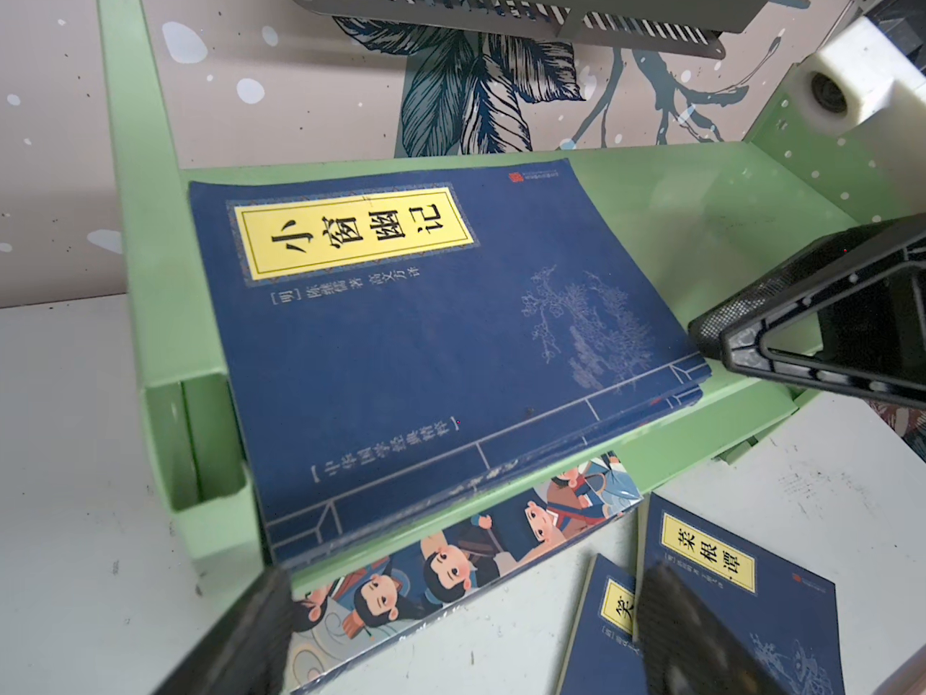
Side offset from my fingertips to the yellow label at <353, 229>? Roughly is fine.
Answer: left: 4 cm
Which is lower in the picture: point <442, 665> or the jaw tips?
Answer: point <442, 665>
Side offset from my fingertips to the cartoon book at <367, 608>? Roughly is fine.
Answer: left: 5 cm
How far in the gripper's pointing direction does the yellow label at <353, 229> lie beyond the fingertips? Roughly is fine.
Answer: 13 cm
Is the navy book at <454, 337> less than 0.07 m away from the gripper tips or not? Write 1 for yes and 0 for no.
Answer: 0
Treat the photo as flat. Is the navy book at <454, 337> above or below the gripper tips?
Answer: above
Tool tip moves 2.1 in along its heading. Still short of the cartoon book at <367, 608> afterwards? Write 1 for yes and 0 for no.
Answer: 1
